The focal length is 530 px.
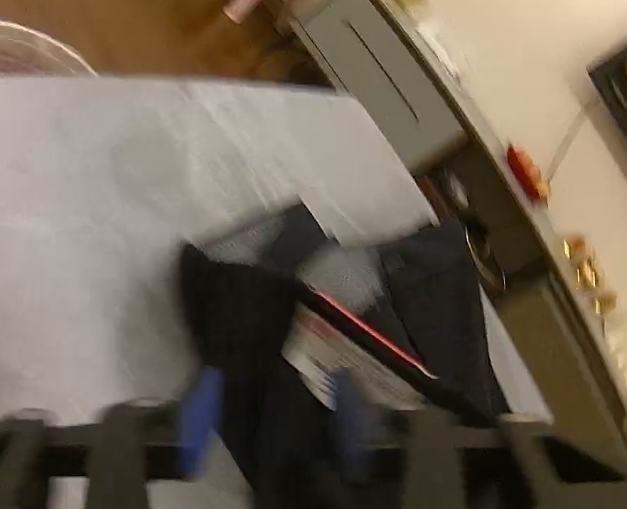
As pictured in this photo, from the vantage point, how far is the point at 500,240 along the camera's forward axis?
178.8 cm

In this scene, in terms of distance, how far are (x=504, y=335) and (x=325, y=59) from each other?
1.301 m

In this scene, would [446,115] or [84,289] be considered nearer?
[84,289]

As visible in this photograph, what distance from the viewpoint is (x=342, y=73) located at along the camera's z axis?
1670 mm

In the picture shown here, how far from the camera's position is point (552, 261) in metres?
1.510

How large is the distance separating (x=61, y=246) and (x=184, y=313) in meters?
0.069

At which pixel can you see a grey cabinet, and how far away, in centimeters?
(387, 62), 159.4 centimeters

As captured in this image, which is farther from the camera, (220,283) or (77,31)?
(77,31)

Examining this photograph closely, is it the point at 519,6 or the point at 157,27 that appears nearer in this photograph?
the point at 157,27

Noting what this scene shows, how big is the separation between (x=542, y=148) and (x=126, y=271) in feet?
5.942

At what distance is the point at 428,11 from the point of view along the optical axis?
1.842 metres

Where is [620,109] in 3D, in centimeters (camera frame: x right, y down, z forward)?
(102.6, -47.7, 151.8)

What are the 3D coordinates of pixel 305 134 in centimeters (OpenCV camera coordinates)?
(-0.7, -10.9, 47.6)

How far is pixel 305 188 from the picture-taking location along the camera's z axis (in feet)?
1.382

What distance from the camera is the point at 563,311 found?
1492mm

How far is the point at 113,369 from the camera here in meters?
0.208

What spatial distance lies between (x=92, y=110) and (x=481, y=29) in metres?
1.826

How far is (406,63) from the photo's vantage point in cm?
156.9
